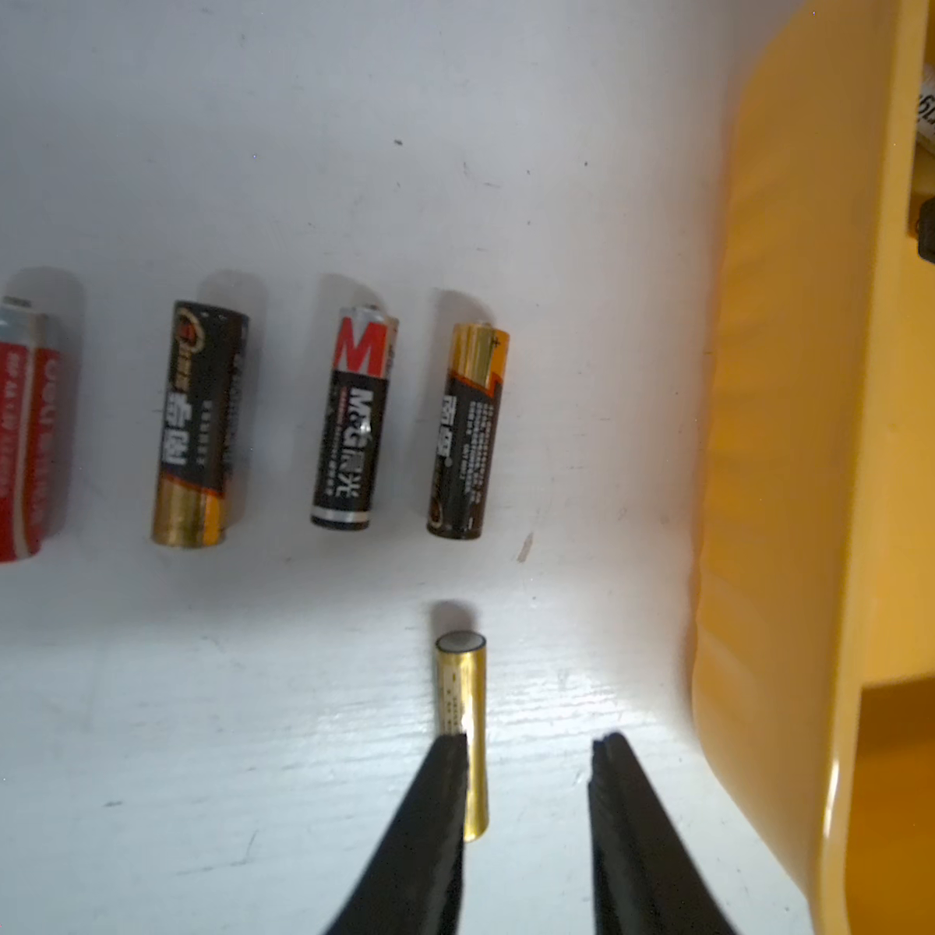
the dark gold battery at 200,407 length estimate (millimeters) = 48
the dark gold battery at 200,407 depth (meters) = 0.109
